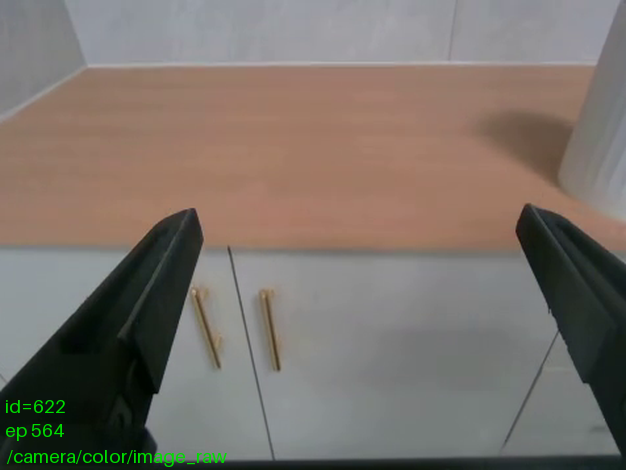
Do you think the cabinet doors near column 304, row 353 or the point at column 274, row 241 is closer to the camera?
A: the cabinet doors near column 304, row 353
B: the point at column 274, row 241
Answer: B: the point at column 274, row 241
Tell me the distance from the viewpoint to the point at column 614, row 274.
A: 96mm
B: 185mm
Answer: A: 96mm
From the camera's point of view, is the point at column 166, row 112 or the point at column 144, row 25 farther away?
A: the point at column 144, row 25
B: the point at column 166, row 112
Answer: A: the point at column 144, row 25
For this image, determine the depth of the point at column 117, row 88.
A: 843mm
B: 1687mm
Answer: A: 843mm
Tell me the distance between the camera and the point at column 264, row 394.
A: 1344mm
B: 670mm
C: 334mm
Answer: B: 670mm
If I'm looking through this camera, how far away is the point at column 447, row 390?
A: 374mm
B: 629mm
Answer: B: 629mm
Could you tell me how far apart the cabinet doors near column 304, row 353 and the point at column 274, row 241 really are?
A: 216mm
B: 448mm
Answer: A: 216mm
